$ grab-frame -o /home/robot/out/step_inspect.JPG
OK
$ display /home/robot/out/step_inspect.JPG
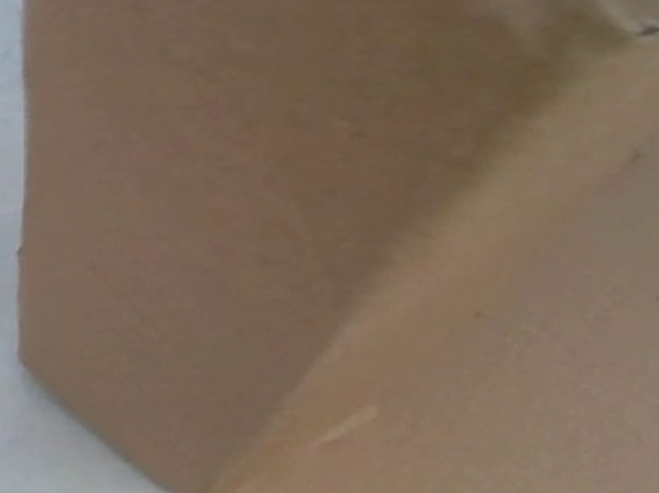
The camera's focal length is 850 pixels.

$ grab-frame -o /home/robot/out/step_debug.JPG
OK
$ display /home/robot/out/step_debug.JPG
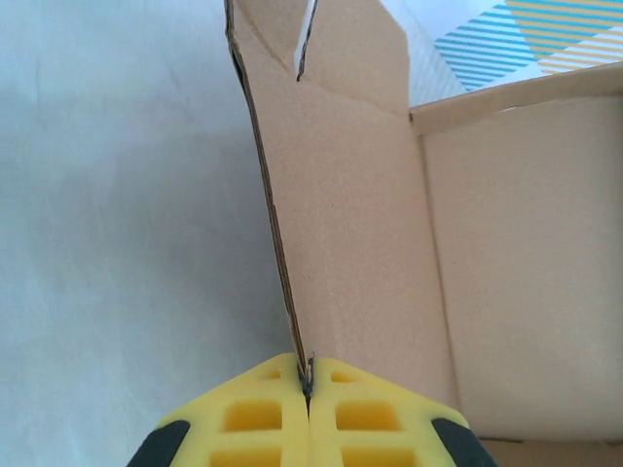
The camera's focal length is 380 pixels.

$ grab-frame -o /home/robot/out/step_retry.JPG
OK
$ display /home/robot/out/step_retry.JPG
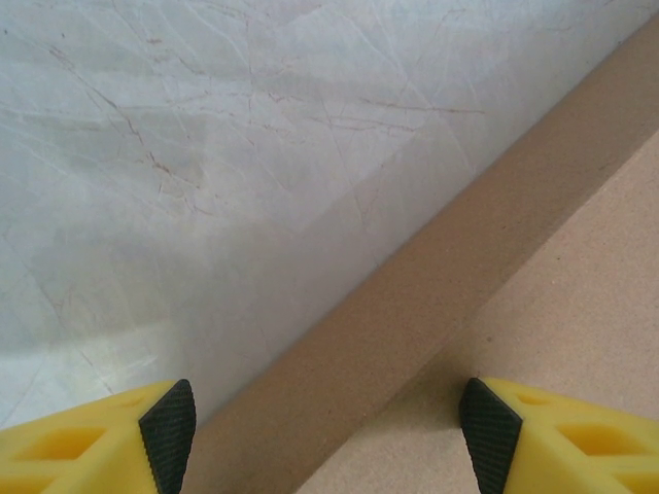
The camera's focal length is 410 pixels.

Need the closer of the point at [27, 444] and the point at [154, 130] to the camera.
point at [27, 444]
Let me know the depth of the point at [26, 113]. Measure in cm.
8.9
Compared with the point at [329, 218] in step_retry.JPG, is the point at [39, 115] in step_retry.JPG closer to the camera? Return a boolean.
true
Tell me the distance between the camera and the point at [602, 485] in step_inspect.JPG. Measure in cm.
21.4
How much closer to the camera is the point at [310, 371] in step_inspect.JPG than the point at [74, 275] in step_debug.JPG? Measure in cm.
2.6
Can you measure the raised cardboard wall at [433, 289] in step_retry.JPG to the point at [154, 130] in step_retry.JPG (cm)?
7.9
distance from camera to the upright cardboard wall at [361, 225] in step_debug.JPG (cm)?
16.9
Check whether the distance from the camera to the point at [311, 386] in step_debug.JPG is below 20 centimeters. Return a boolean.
true
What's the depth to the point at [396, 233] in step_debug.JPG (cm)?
20.2
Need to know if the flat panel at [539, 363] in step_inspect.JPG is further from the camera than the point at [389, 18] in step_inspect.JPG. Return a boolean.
true
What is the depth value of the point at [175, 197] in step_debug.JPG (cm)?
18.5
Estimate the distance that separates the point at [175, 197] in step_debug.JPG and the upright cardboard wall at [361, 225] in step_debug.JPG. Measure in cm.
9.0
